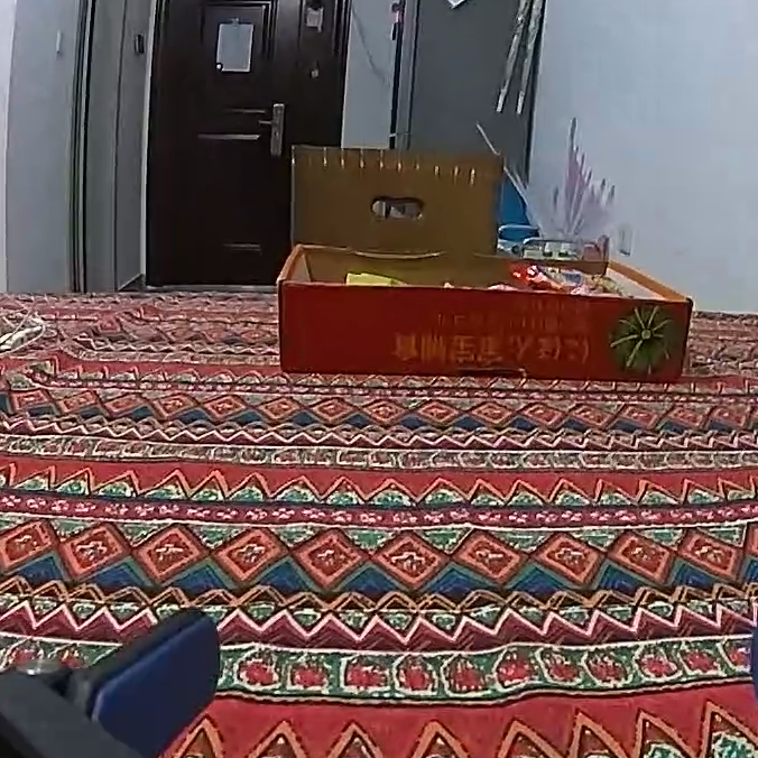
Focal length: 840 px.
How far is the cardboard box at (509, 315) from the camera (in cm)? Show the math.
True size ≈ 31.5 cm
Endpoints: (280, 308), (690, 321)
Size in pixels = √((690 − 280)² + (321 − 308)²) = 410 px
Depth = focal length × true size ÷ size in pixels = 840 × 31.5 ÷ 410 = 64.5 cm
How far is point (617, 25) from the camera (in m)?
2.250
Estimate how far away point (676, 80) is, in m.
1.852
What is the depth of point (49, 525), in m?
0.346
